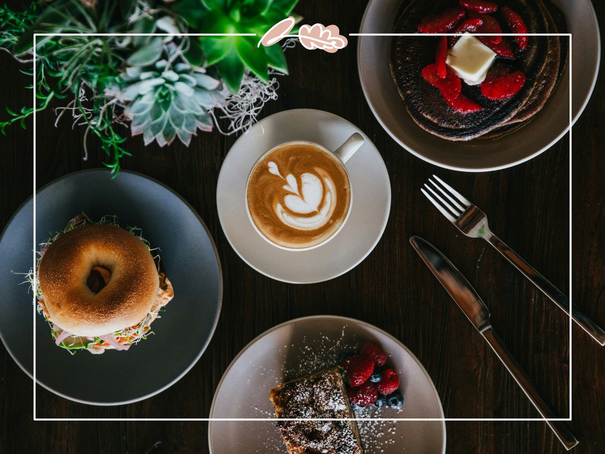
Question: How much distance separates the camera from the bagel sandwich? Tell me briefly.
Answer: Looks like 45.4 cm.

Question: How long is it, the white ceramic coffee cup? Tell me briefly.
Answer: I'd guess 11.8 cm.

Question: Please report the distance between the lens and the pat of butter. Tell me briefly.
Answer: Close to 43.0 cm.

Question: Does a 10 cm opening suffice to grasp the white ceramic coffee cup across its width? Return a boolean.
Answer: true

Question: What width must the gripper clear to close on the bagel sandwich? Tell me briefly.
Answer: I'd put it at 11.0 cm.

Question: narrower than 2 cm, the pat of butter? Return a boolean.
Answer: false

